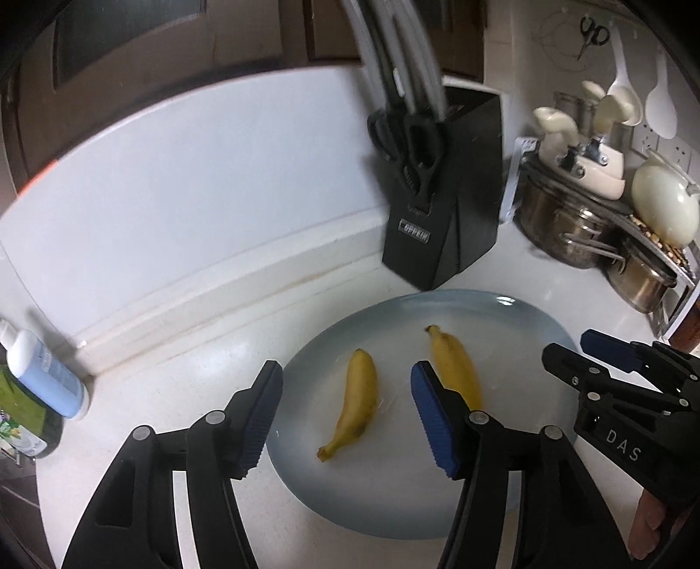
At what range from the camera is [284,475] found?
156 millimetres

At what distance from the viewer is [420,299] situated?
0.899 ft

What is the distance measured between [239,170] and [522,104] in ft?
1.711

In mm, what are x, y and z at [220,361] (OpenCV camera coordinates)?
(-134, 68, 259)

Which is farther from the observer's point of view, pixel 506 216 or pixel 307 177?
pixel 506 216

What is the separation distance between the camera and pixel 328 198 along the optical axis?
0.301 metres

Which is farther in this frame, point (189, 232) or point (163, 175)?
point (189, 232)

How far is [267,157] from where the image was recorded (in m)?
0.233

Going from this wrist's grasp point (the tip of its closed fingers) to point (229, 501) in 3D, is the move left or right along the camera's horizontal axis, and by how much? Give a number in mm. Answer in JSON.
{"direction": "left", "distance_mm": 25}

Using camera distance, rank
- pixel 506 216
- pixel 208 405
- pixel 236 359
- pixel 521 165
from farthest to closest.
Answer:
pixel 506 216 > pixel 521 165 > pixel 236 359 > pixel 208 405

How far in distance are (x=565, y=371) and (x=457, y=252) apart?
0.684 feet

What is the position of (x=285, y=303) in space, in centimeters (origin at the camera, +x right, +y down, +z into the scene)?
(-7.3, 0.8, 31.7)

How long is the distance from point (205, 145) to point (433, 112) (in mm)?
201

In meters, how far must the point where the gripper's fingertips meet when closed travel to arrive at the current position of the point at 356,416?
0.076

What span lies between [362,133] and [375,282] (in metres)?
0.181

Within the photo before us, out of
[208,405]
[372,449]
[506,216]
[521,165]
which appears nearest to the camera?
[372,449]

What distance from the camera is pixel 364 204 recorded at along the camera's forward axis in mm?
332

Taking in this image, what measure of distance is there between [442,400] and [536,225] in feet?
1.431

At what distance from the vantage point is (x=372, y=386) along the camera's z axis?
20.6cm

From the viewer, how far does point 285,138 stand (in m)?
0.229

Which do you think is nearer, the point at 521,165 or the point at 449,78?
the point at 449,78

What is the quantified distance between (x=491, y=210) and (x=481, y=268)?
3.43 inches

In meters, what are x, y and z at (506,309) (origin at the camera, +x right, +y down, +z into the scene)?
(0.179, 0.014, 0.263)

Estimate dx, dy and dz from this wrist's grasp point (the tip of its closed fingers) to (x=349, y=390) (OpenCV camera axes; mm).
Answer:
(3, 39, 74)

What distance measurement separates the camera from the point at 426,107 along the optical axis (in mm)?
171

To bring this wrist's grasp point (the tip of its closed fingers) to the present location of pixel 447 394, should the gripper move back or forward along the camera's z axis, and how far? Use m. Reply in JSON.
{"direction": "back", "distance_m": 0.046}

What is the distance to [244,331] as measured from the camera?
0.288 m
